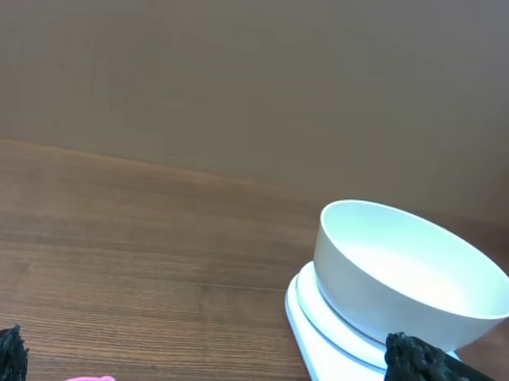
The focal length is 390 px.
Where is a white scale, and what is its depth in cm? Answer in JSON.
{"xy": [342, 356], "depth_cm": 31.3}
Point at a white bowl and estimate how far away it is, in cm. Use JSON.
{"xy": [409, 281], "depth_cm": 39.4}
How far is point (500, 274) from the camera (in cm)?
33.6
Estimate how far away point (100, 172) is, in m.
0.54
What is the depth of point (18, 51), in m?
0.51
